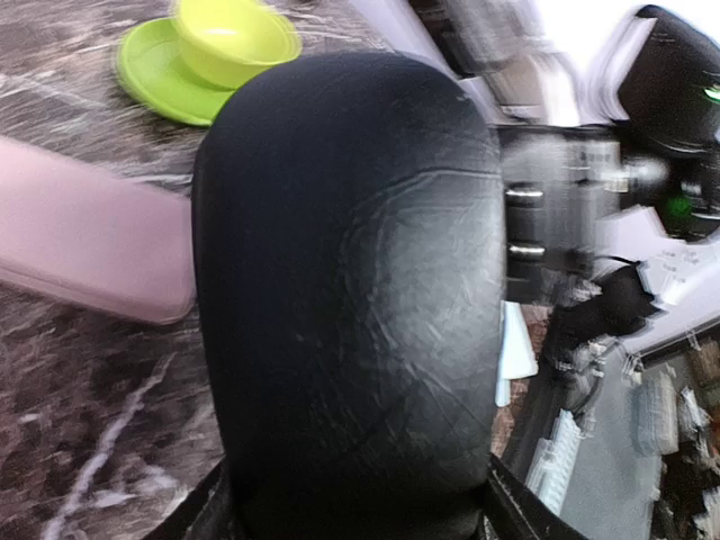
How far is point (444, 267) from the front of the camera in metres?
0.061

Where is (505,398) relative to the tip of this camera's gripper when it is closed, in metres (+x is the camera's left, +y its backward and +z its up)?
(-0.148, -0.249, -0.070)

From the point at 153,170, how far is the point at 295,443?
232mm

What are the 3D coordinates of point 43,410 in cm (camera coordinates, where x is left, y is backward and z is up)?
(15.0, -13.8, -6.8)

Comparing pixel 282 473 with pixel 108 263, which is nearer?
pixel 282 473

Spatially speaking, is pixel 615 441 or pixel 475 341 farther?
pixel 615 441

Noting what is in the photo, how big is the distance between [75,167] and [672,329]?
0.898m

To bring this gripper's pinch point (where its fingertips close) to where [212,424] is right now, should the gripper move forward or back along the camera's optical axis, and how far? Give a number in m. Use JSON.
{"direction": "forward", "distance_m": 0.097}

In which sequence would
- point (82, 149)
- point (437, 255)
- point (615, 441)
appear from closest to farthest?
point (437, 255) → point (82, 149) → point (615, 441)

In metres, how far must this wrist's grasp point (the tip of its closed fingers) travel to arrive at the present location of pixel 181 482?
0.127

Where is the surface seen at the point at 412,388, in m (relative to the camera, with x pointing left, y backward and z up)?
(-0.010, -0.062, -0.020)

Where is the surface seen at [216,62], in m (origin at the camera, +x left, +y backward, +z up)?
(0.101, -0.251, 0.158)

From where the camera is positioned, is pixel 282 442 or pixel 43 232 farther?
pixel 43 232

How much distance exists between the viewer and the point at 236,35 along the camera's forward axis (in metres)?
0.313

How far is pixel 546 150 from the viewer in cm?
12.0

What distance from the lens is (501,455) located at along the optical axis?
1.012 ft

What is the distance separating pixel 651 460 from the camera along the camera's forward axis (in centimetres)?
55.7

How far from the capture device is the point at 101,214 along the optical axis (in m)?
0.170

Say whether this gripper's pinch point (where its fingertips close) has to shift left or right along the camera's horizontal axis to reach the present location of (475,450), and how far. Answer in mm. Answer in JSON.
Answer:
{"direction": "right", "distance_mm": 21}

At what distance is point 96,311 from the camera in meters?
0.176

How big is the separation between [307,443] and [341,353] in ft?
0.061

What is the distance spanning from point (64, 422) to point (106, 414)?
0.023 meters

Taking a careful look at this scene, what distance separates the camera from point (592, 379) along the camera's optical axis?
1.538 ft

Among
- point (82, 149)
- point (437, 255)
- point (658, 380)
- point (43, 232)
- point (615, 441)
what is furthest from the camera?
point (658, 380)

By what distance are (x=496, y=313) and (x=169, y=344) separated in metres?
0.184

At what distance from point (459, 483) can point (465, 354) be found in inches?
1.09

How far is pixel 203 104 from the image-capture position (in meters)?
0.275
